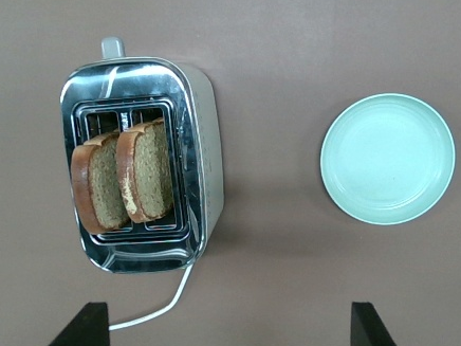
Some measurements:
> Say which is nearer to the lens: the toaster at (x=200, y=150) or the pale green plate at (x=388, y=159). Answer in a sentence.
The closer one is the toaster.
> Could you tell me the width of the pale green plate at (x=388, y=159) in meters? Roughly is fine. Answer in a sentence.
I'd estimate 0.20 metres.
